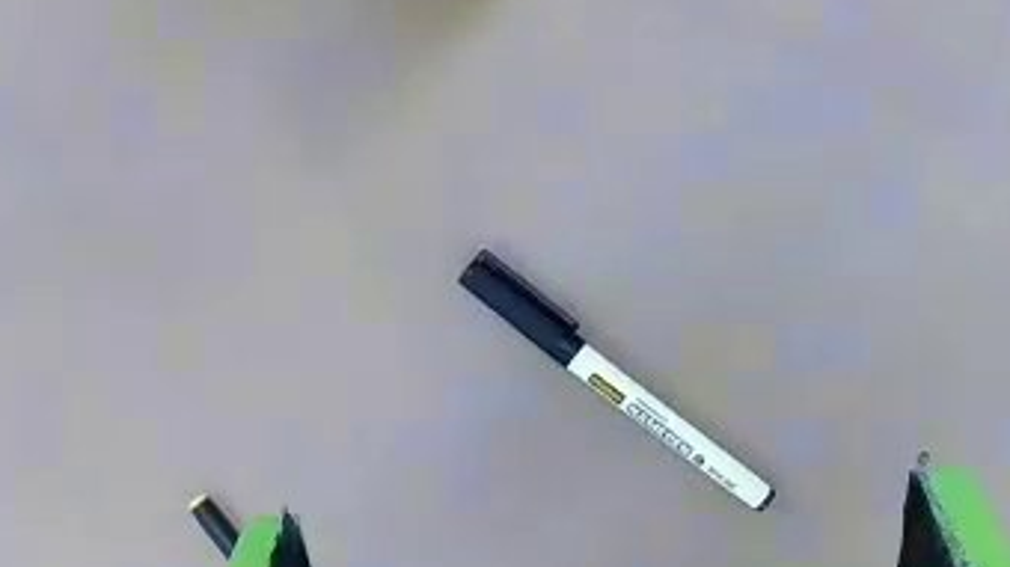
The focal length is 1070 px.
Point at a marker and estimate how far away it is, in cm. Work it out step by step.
Position in the image: (488, 277)
Endpoints: (470, 263), (766, 506)
Apparent span = sqrt((766 - 470)**2 + (506 - 263)**2) = 383 px
True span ~ 14.0 cm
Depth = focal length * true span / apparent span = 1070 * 14.0 / 383 = 39.1 cm
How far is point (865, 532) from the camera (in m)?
0.38
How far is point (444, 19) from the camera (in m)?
0.40
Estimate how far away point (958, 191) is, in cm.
36.8
